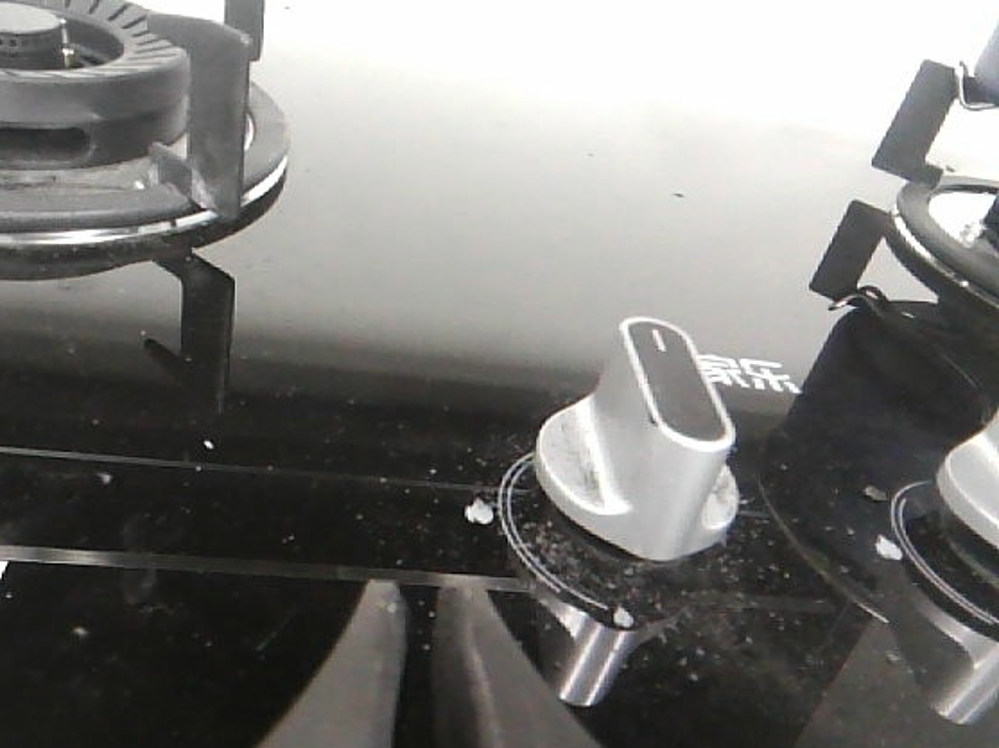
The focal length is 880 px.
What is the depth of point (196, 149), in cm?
25.3
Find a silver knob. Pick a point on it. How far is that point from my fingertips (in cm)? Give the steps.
Where the fingertips would meet: pixel (423, 645), depth ≈ 11.6 cm
Silver knob: pixel (630, 458), depth ≈ 17.2 cm
Ahead = object depth − fingertip depth = 17.2 − 11.6 = 5.6 cm
Right of the fingertips ≈ 4.0 cm
Down from the fingertips ≈ -2.1 cm
Total distance = √(ahead² + right² + down²) = √(5.6² + 4.0² + (-2.1)²) = 7.2 cm
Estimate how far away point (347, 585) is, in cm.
16.8
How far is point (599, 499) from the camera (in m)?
0.176
